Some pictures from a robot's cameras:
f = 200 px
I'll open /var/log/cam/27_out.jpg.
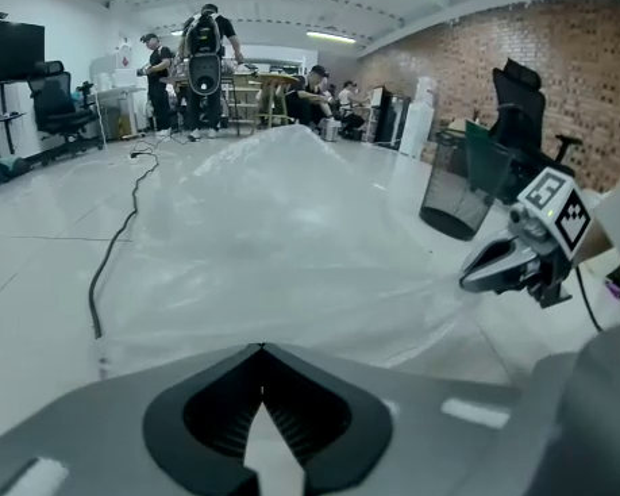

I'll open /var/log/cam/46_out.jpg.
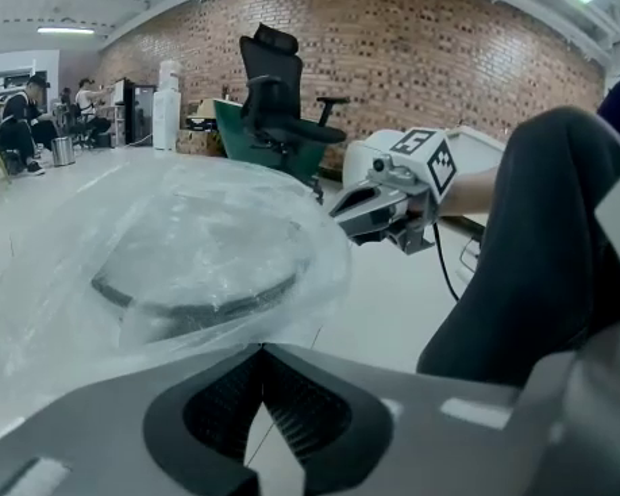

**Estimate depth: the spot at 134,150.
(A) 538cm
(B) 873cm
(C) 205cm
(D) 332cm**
(C)

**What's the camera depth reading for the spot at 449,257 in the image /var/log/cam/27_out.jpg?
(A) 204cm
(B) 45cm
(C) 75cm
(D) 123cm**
(B)

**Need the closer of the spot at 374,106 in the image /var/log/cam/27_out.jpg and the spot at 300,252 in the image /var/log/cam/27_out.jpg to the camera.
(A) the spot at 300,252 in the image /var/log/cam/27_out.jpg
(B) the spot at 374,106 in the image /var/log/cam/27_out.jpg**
(A)

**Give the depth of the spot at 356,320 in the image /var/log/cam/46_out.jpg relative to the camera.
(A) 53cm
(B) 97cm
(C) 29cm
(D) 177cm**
(A)

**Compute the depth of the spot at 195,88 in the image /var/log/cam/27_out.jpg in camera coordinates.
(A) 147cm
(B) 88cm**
(A)

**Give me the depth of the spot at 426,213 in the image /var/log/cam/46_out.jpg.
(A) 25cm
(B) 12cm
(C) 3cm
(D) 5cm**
(A)

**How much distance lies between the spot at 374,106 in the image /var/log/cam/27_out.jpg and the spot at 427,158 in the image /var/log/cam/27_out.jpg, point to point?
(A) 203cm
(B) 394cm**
(A)

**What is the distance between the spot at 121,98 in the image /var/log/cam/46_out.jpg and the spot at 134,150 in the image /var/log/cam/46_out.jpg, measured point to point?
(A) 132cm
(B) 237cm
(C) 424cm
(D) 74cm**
(A)

